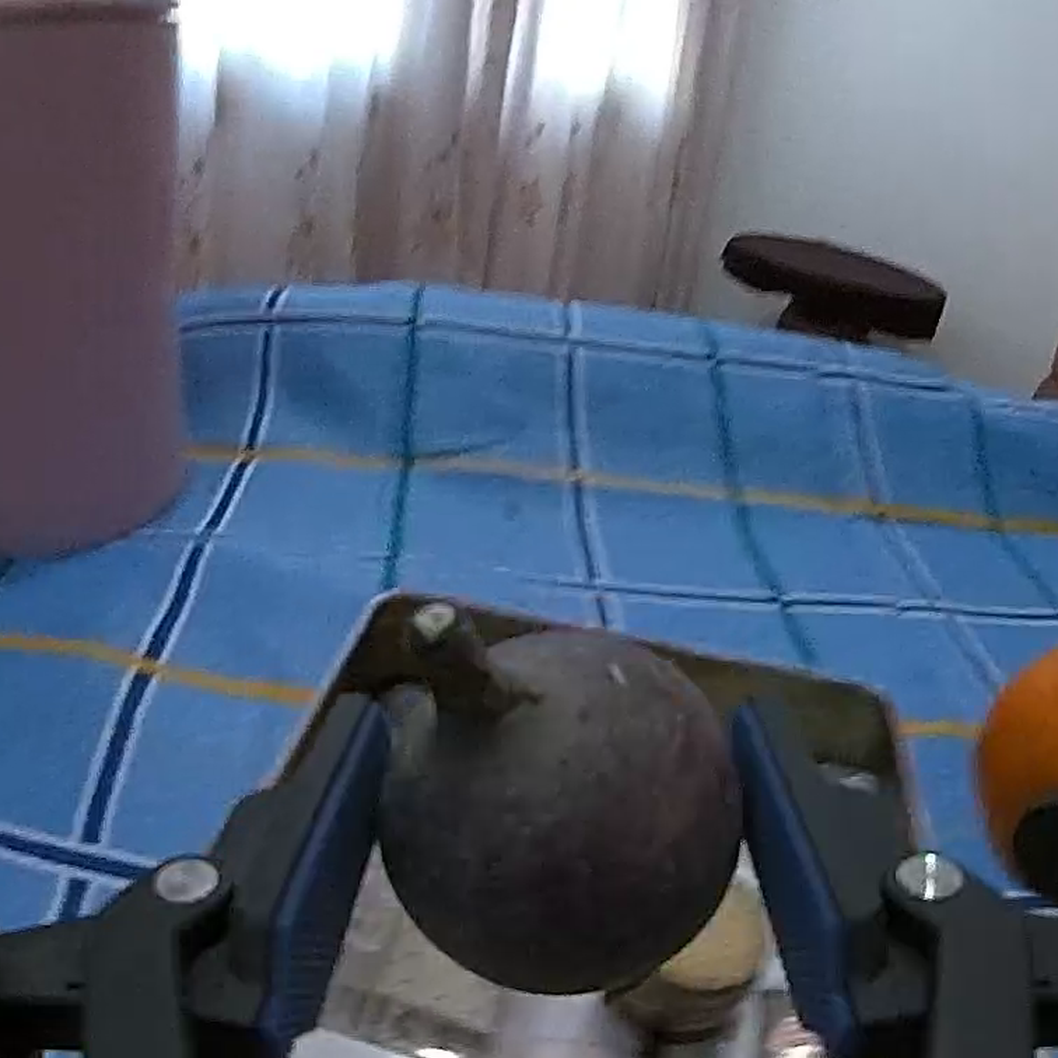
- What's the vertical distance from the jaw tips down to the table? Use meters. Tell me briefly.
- The drop is 0.091 meters.
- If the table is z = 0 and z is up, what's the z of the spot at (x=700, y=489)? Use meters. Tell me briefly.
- It's 0.000 meters up.
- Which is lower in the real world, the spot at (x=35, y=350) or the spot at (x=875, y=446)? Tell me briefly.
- The spot at (x=875, y=446) is lower.
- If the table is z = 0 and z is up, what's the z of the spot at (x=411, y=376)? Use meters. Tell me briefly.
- Its height is 0.030 meters.
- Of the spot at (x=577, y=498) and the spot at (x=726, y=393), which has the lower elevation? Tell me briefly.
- It's the spot at (x=577, y=498).
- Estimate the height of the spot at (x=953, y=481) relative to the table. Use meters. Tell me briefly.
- Its height is 0.018 meters.
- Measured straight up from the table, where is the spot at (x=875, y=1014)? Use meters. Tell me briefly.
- Its height is 0.118 meters.
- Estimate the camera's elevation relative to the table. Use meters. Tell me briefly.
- The camera is at 0.184 meters.
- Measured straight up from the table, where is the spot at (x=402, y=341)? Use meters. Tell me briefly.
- It's 0.042 meters up.
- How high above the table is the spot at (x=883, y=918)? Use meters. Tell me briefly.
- It's 0.118 meters up.
